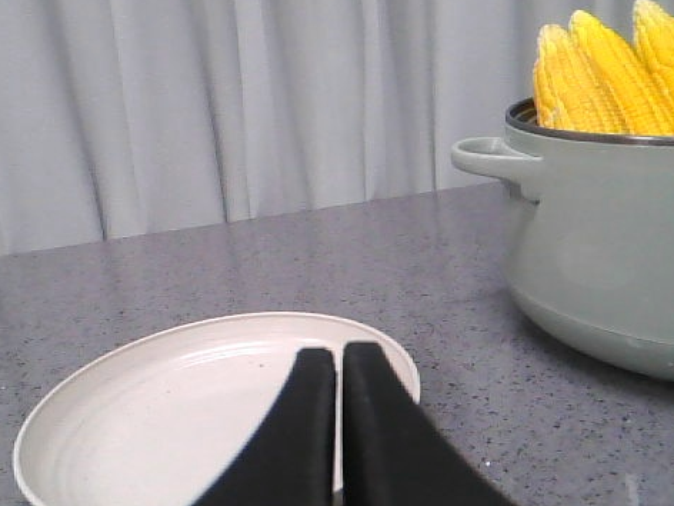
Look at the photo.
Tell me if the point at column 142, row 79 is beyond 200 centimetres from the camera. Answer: No.
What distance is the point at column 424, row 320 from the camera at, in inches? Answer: 19.3 inches.
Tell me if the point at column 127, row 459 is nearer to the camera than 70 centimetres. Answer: Yes.
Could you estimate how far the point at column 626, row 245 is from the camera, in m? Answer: 0.347 metres.
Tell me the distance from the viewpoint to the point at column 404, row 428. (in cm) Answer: 9.0 centimetres.
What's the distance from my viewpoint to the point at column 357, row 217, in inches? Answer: 29.4 inches.
